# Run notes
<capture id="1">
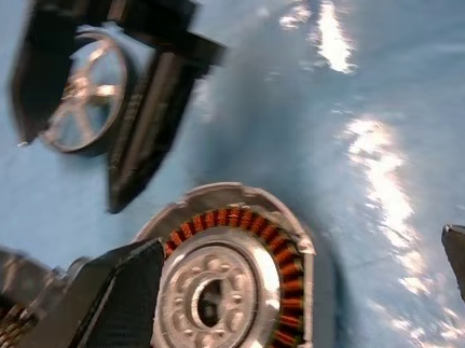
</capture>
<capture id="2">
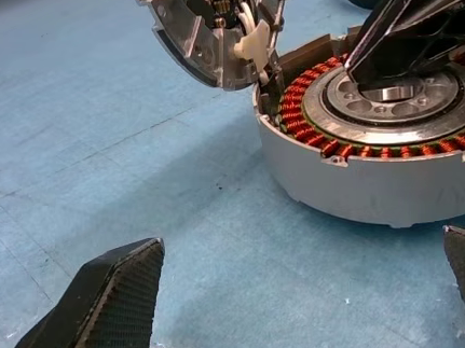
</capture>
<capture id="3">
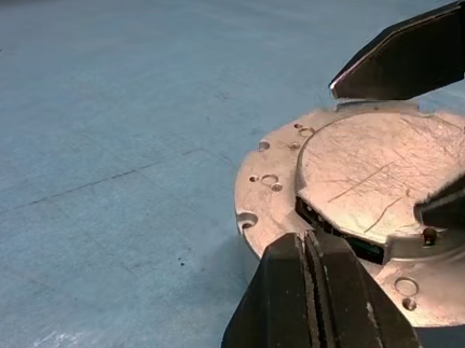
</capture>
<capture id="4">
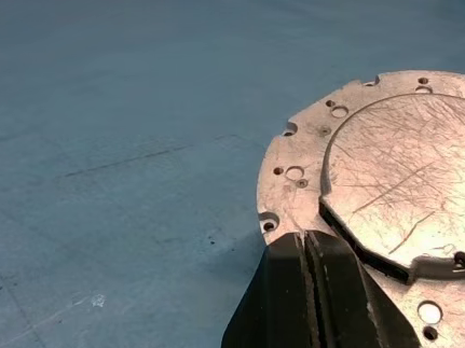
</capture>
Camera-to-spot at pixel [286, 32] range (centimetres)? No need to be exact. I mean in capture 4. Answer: 33 centimetres, roughly.
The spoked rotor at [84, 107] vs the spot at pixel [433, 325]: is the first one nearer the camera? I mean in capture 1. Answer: no
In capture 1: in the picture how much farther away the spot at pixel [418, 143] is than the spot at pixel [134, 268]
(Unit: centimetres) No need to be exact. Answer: I'd say 7 centimetres.
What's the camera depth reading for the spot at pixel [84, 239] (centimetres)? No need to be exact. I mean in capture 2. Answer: Estimated at 15 centimetres.
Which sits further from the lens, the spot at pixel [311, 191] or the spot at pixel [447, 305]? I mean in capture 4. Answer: That's the spot at pixel [311, 191].
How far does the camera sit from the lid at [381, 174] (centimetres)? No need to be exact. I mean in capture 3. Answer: About 12 centimetres from the camera.
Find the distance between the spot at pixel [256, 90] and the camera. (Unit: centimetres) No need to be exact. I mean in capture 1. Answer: That's 21 centimetres.
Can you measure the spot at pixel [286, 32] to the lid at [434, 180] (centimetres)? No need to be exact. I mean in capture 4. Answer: That's roughly 25 centimetres.
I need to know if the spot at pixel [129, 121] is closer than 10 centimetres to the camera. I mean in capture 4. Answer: no
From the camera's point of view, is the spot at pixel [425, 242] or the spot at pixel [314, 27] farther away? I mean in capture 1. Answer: The spot at pixel [314, 27] is more distant.
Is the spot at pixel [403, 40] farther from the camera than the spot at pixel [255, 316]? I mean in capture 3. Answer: yes
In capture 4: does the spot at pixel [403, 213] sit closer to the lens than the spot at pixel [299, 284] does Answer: no
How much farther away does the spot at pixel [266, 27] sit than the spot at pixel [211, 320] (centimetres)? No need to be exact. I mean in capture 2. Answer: My estimate is 3 centimetres.
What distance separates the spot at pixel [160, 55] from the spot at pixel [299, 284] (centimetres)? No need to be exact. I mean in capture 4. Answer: About 24 centimetres.
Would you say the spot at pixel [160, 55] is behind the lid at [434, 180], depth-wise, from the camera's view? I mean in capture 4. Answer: yes
